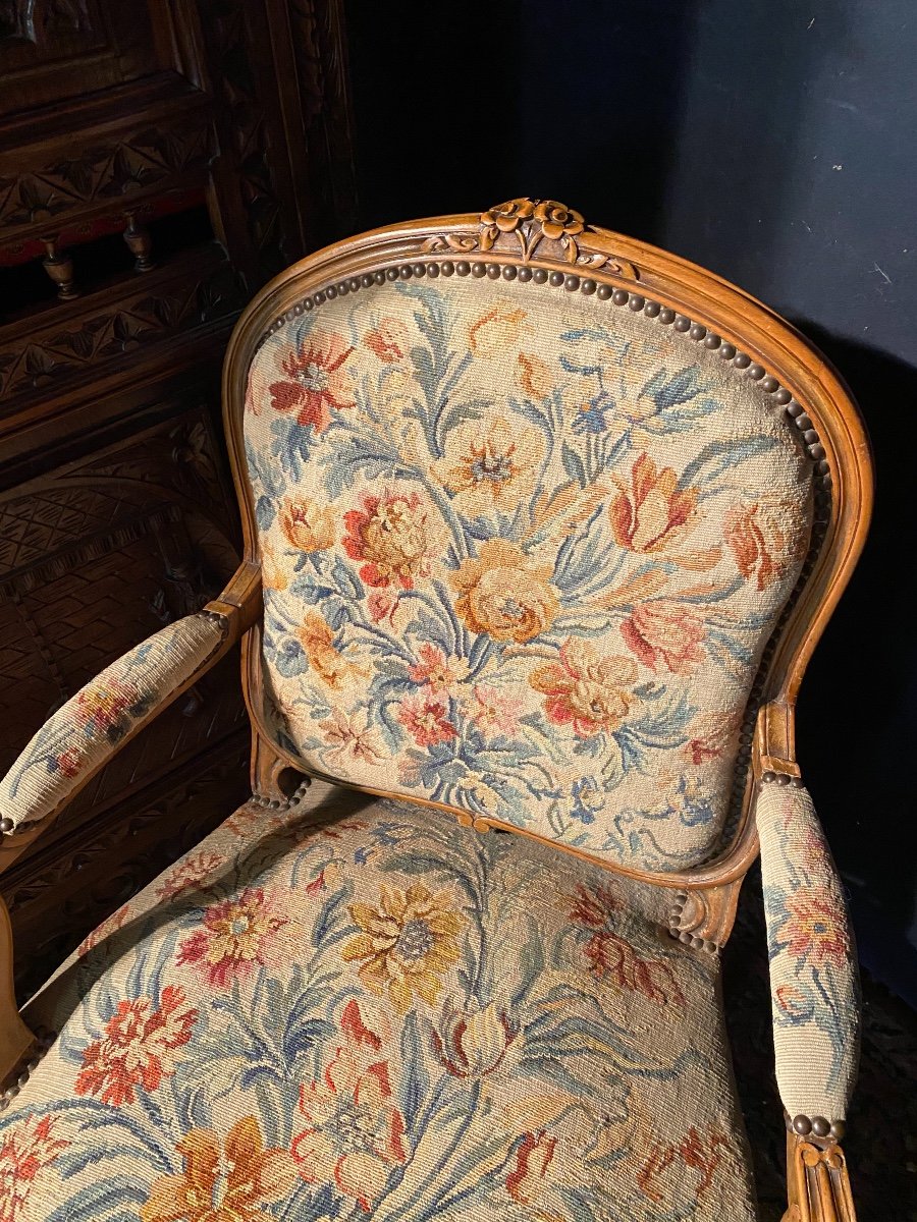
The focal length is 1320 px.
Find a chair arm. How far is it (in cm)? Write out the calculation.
Pixel: (807, 959)
Endpoints: (788, 778), (826, 1132)
Apparent size = √((826 − 788)² + (1132 − 778)²) = 356 px
Physical size ≈ 26.5 cm
Depth = focal length × physical size / apparent size = 1320 × 26.5 / 356 = 98.3 cm
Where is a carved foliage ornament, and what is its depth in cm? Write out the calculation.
Pixel: (538, 236)
Endpoints: (428, 238), (631, 263)
Apparent size = √((631 − 428)² + (263 − 238)²) = 205 px
Physical size ≈ 15.1 cm
Depth = focal length × physical size / apparent size = 1320 × 15.1 / 205 = 97.2 cm
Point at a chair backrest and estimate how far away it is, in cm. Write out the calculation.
Pixel: (538, 526)
Endpoints: (318, 253), (744, 835)
Apparent size = √((744 − 318)² + (835 − 253)²) = 721 px
Physical size ≈ 58.2 cm
Depth = focal length × physical size / apparent size = 1320 × 58.2 / 721 = 106.6 cm
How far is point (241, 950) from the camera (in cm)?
115.9
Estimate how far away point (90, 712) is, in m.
1.15
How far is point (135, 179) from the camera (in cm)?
113.9
